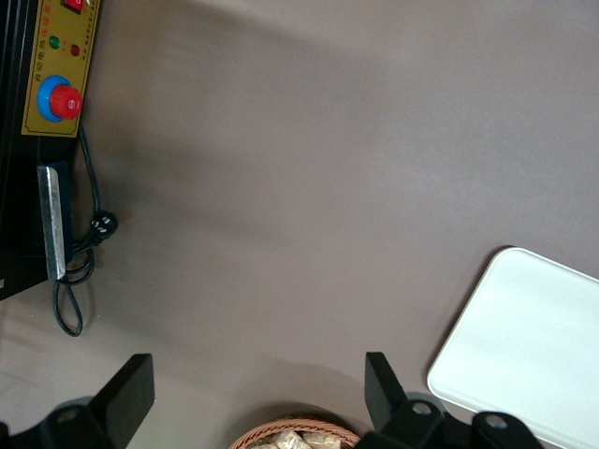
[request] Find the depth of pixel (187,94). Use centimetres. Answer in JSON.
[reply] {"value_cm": 48}
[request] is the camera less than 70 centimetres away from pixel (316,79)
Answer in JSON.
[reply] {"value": true}
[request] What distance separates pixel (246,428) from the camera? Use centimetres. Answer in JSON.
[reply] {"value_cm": 57}
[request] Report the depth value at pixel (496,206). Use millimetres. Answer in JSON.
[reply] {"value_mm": 485}
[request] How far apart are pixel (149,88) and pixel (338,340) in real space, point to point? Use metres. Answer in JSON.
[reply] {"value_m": 0.44}
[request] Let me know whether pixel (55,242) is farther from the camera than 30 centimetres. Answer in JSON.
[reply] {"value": true}
